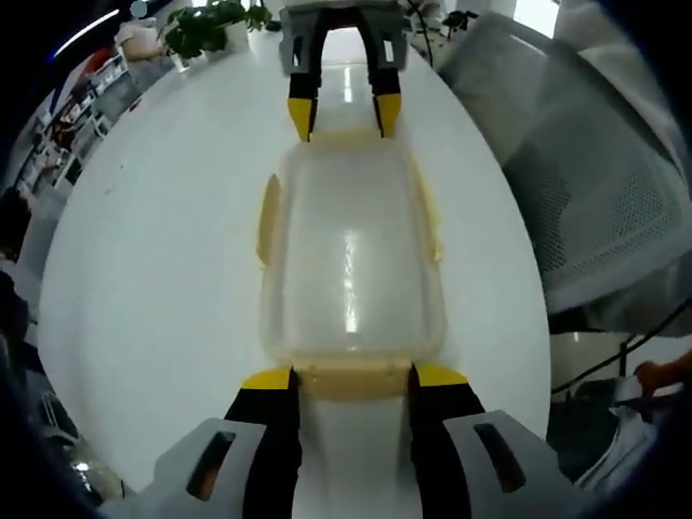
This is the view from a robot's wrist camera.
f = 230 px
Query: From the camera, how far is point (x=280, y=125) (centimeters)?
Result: 21.8 centimeters
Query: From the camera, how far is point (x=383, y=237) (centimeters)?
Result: 16.0 centimeters
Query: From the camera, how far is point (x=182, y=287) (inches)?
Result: 6.0 inches
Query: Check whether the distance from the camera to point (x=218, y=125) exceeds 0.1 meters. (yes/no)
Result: Yes
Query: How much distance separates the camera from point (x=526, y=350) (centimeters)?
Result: 12.5 centimeters
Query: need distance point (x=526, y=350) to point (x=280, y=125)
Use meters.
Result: 0.319 meters
